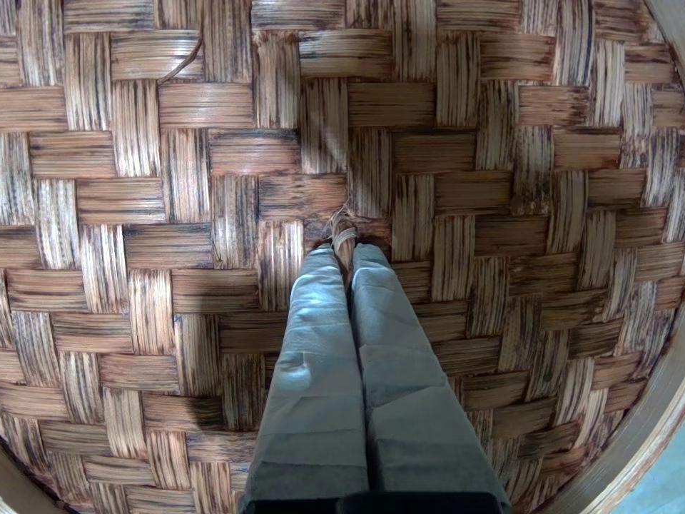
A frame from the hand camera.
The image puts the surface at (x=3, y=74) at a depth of 5 in.
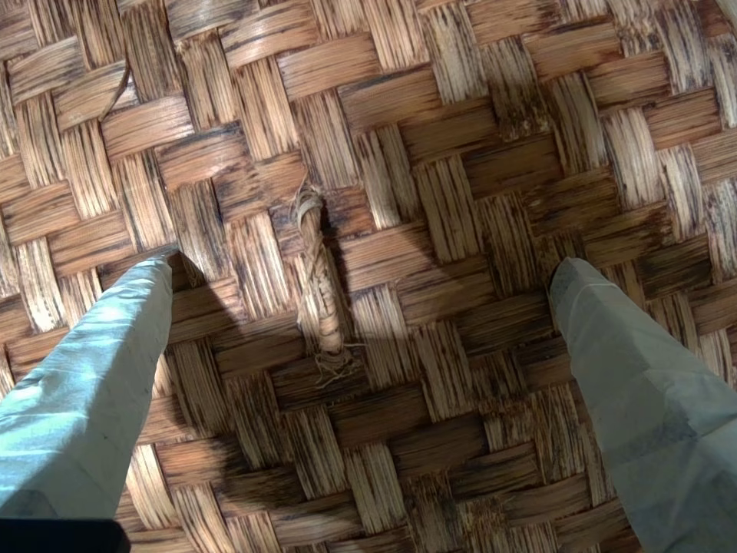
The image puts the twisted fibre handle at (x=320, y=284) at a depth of 5 in.
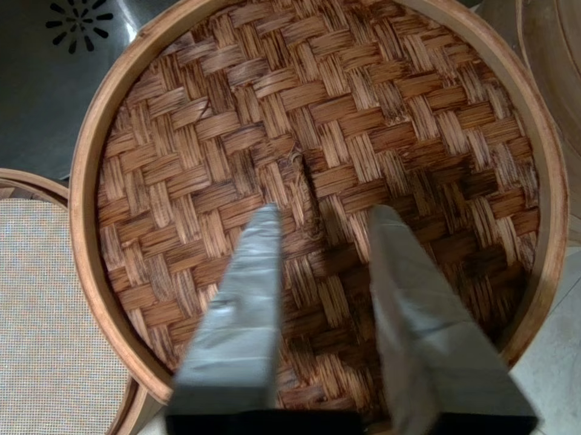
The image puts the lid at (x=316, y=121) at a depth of 8 in.
